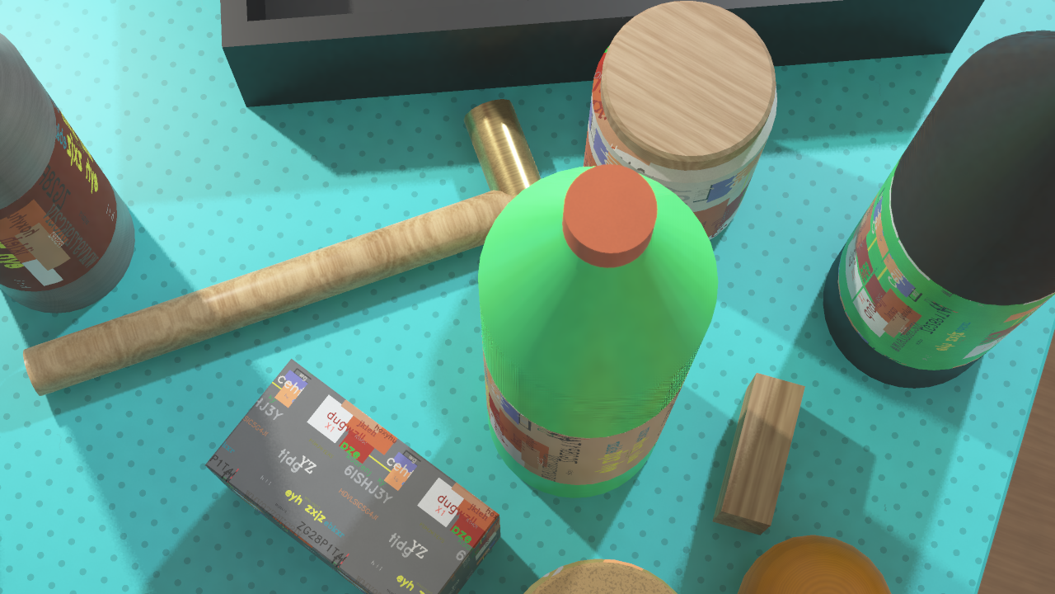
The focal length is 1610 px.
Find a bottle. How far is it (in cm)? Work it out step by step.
Location: (590, 324)
Opposite edges: (482, 338), (709, 323)
Apparent size = sqrt((709 - 482)**2 + (338 - 323)**2) = 227 px
True size ~ 8.5 cm
Distance = focal length * true size / apparent size = 1610 * 8.5 / 227 = 60.3 cm
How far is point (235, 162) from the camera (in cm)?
84.9
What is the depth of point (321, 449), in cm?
73.2
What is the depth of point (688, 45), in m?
0.729
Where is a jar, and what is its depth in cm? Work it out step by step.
Location: (685, 106)
Opposite edges: (602, 57), (763, 150)
Apparent size = sqrt((763 - 602)**2 + (150 - 57)**2) = 186 px
True size ~ 8.5 cm
Distance = focal length * true size / apparent size = 1610 * 8.5 / 186 = 73.6 cm
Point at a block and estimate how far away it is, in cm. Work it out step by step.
Location: (758, 454)
Opposite edges: (740, 529), (778, 378)
Apparent size = sqrt((778 - 740)**2 + (529 - 378)**2) = 156 px
True size ~ 7.5 cm
Distance = focal length * true size / apparent size = 1610 * 7.5 / 156 = 77.4 cm
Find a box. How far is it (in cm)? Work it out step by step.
Location: (354, 491)
Opposite edges: (313, 553), (398, 439)
Apparent size = sqrt((398 - 313)**2 + (553 - 439)**2) = 142 px
True size ~ 6.3 cm
Distance = focal length * true size / apparent size = 1610 * 6.3 / 142 = 71.4 cm
